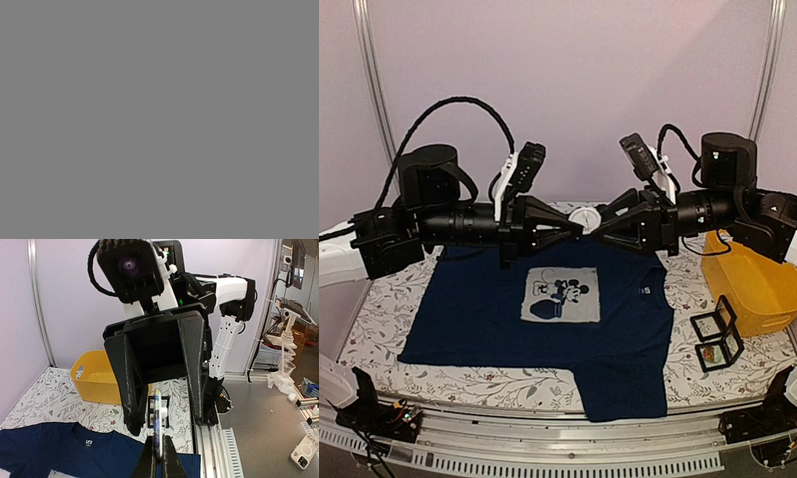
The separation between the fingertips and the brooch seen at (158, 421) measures 20 millimetres.
